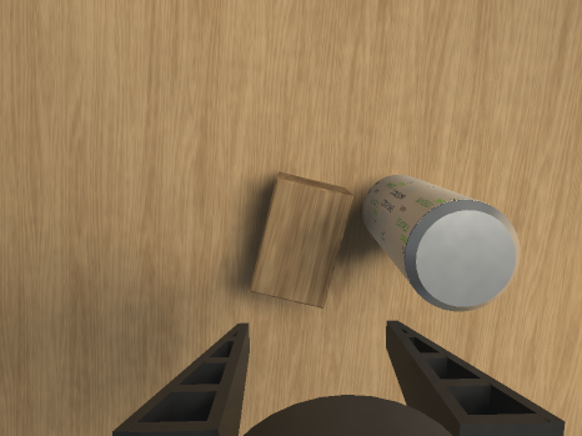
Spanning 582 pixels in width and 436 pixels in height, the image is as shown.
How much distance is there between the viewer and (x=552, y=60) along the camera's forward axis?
12.13 inches

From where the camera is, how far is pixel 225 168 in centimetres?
32.4

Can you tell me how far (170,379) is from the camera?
0.356 metres

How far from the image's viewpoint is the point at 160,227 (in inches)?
13.09

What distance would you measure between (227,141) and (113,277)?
0.138 metres

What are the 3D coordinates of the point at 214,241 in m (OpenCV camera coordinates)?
(-0.059, 0.018, 0.334)

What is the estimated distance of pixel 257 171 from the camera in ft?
1.063

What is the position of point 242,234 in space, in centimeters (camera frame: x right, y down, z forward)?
(-3.7, 1.2, 33.3)

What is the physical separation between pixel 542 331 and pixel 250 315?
0.230 meters

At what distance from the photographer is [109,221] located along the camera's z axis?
332 mm

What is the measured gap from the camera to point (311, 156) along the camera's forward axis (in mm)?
322

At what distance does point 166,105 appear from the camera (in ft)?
1.034
